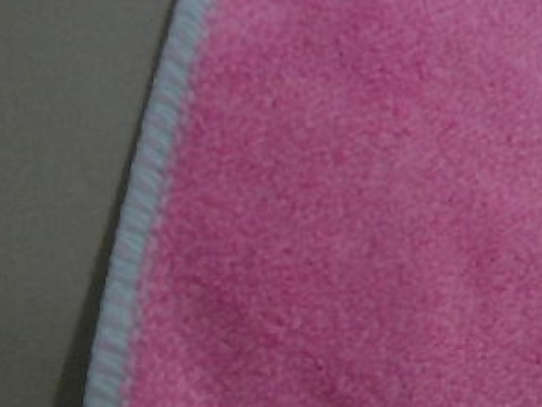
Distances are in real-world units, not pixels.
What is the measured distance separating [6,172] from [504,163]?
0.107 metres

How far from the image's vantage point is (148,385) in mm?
161

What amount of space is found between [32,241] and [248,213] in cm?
4.1

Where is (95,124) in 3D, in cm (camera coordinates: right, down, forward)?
(-3.2, -1.4, 16.5)

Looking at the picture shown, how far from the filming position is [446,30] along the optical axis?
0.193 metres

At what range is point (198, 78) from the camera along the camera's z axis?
172mm

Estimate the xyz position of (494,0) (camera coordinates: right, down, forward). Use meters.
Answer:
(0.052, -0.047, 0.198)

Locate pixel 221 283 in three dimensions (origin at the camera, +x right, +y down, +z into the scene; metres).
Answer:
(-0.010, 0.016, 0.168)

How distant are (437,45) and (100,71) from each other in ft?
0.241

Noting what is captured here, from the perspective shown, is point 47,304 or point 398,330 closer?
point 47,304

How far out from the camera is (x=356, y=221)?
0.180 meters

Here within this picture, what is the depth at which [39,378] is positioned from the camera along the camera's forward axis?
0.517ft

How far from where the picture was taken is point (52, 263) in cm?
16.0

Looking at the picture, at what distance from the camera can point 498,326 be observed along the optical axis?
0.190 meters

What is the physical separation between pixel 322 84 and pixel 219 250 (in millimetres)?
42

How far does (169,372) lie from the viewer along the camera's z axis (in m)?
0.164

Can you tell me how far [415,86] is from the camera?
0.619ft

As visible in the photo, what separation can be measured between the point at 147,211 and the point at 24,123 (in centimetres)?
2.6

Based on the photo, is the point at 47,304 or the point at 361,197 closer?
the point at 47,304
